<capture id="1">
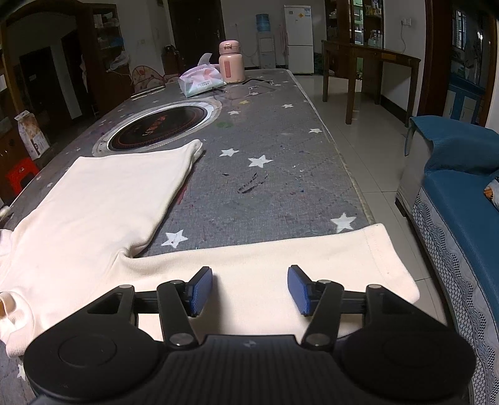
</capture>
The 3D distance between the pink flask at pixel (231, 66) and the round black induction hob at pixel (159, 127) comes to 352 mm.
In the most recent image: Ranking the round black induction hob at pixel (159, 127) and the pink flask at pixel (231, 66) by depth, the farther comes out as the pink flask.
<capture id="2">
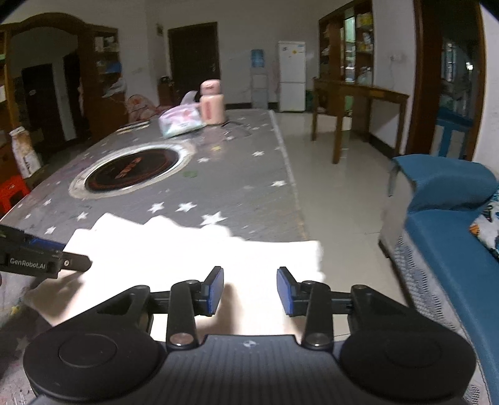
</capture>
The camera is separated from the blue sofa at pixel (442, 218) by 718 mm.
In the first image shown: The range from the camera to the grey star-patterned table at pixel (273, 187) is 245 mm.
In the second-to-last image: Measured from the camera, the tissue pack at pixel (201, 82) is 576 mm away.
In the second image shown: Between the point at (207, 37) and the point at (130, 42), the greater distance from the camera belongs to the point at (207, 37).
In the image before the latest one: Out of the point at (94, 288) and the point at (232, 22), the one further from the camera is the point at (232, 22).
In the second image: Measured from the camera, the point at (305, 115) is 3890 mm away.
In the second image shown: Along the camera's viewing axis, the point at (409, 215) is 777 mm out.
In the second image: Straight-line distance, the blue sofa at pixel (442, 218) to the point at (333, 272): 581 mm.
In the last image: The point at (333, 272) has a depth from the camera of 1039 mm.
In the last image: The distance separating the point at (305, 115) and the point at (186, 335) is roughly 4388 mm.
